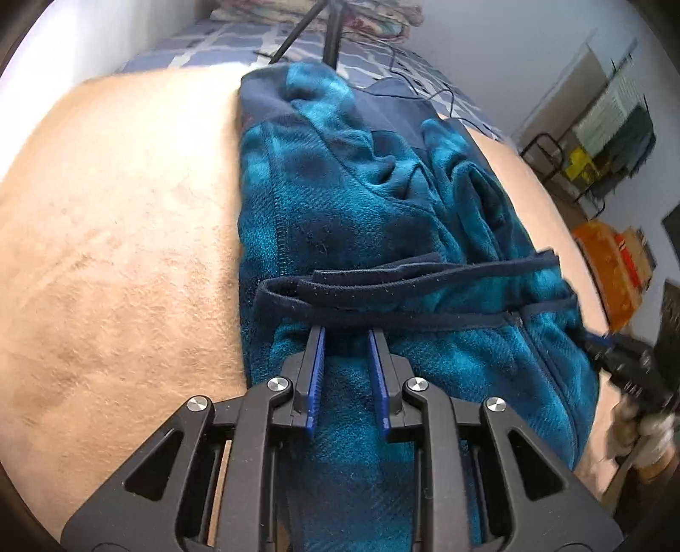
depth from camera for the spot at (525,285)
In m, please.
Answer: Close to 0.154 meters.
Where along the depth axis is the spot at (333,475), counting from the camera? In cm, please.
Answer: The depth is 8.2 centimeters.
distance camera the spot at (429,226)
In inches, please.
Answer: Roughly 6.4 inches from the viewpoint.
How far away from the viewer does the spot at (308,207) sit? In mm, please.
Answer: Its depth is about 142 millimeters.
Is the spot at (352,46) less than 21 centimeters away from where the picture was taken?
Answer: No
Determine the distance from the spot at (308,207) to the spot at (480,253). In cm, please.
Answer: I'd say 12.1 centimeters.
